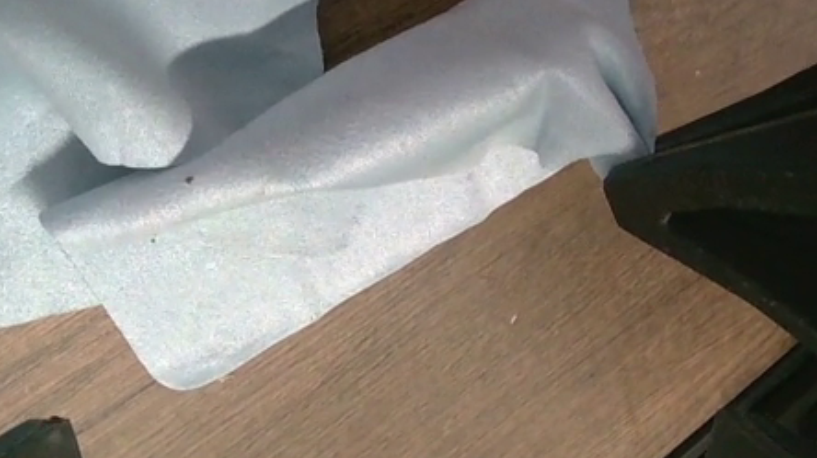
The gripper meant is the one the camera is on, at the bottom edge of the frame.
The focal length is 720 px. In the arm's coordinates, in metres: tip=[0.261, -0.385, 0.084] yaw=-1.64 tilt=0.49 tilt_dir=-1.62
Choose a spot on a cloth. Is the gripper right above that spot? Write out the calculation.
Cloth: at (65, 103)
Spot straight below the gripper: (227, 230)
Gap right in the image ≈ -0.028 m
Gap up in the image ≈ 0.036 m
Image right, in the arm's axes = (cos(yaw), sin(yaw)) = (cos(-1.64), sin(-1.64)) = (-0.069, -0.998)
Image up, in the arm's axes = (-sin(yaw), cos(yaw)) = (0.998, -0.069)
Move = gap right · image right + gap up · image up = -0.028 · (-0.069, -0.998) + 0.036 · (0.998, -0.069) = (0.038, 0.025) m
Goal = tip + move = (0.261, -0.385) + (0.038, 0.025) = (0.299, -0.360) m
Distance to move = √(0.038² + 0.025²) = 0.045 m
Lined up (within 0.02 m)? 0.045 ≥ 0.02, so no
